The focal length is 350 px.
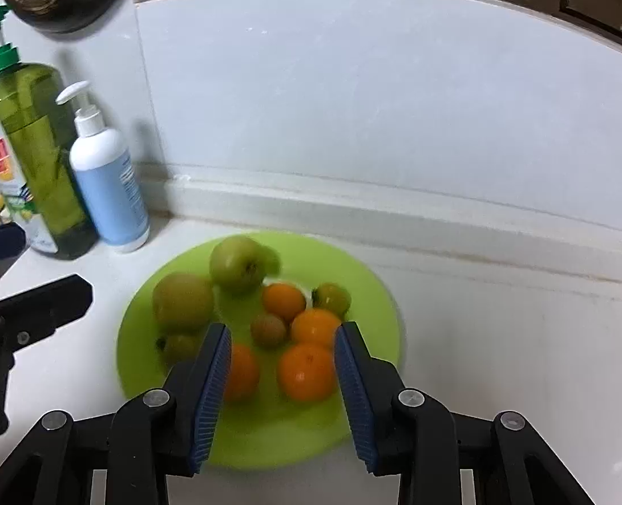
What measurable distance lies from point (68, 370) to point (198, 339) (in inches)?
5.01

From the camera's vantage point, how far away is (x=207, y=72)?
0.943ft

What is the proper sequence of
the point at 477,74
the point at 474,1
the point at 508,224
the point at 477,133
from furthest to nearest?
the point at 508,224 > the point at 477,133 > the point at 477,74 > the point at 474,1

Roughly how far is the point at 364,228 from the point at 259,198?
0.112m

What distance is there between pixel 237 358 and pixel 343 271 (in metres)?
0.130

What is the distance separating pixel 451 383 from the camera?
246 millimetres

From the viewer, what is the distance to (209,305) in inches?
10.29

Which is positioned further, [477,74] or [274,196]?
[274,196]

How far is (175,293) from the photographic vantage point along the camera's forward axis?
25.0cm

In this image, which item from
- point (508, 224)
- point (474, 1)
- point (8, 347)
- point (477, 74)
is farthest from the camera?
point (508, 224)

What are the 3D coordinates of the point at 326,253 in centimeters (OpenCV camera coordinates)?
(1.4, 0.1, 32.4)

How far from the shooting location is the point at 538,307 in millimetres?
296

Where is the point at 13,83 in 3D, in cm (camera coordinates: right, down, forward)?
(-27.6, -15.7, 21.2)

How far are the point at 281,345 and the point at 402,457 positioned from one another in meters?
0.206

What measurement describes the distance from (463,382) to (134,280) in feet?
1.036

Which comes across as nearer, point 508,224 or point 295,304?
point 295,304

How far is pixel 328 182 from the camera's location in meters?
0.345

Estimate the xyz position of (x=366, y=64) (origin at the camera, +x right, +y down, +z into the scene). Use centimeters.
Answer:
(4.9, -15.4, 25.8)

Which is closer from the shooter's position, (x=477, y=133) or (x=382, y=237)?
(x=477, y=133)

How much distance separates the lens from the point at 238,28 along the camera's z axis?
0.834 ft

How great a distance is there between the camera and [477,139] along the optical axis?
279 mm

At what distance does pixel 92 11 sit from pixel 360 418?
0.392 meters

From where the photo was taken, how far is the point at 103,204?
0.987 feet
